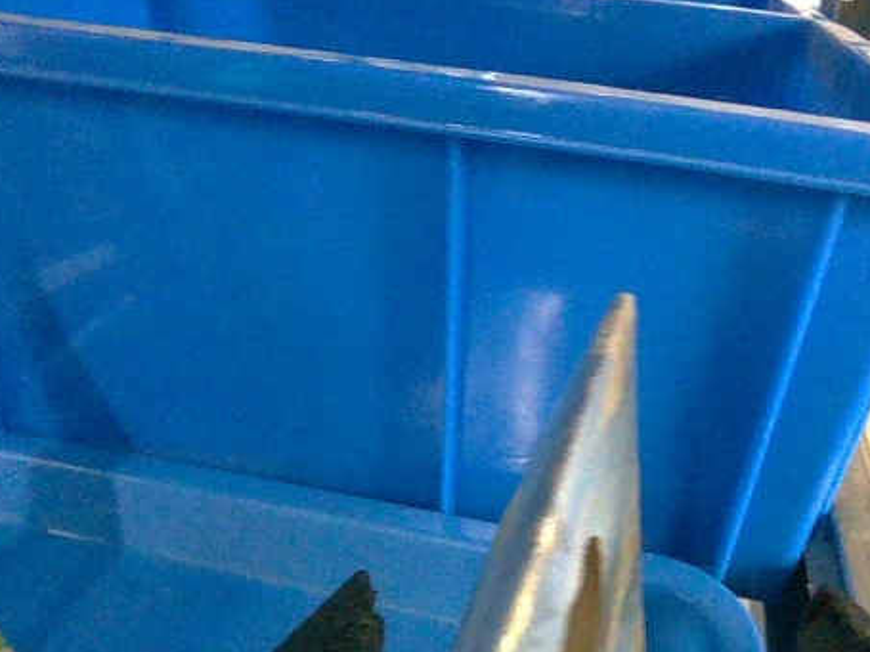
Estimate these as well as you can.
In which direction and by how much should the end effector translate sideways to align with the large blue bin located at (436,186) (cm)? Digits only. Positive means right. -3.4
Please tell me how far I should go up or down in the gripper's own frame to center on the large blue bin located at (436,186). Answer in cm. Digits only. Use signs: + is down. -2.2
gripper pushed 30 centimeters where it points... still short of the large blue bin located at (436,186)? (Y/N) N.
